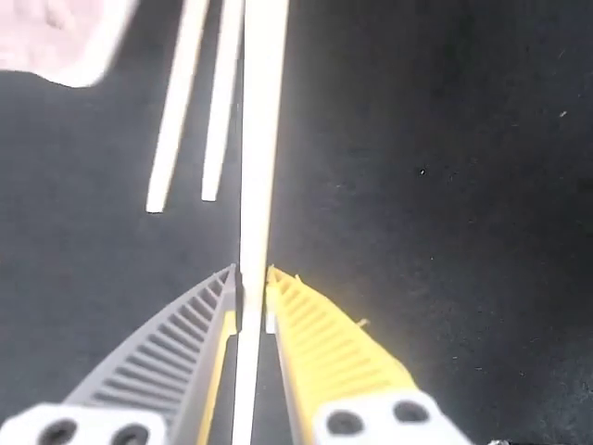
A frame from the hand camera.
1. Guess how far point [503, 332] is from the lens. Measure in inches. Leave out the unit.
7.5
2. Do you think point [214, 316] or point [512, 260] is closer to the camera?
point [214, 316]
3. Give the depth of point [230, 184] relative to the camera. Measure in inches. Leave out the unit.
7.7
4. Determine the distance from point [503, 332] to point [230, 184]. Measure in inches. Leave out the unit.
5.5
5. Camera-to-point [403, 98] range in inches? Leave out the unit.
6.9
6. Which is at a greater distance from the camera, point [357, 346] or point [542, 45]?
point [542, 45]
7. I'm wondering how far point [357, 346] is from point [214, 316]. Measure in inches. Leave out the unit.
1.4
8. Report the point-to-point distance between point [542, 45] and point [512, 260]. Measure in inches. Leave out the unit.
3.4
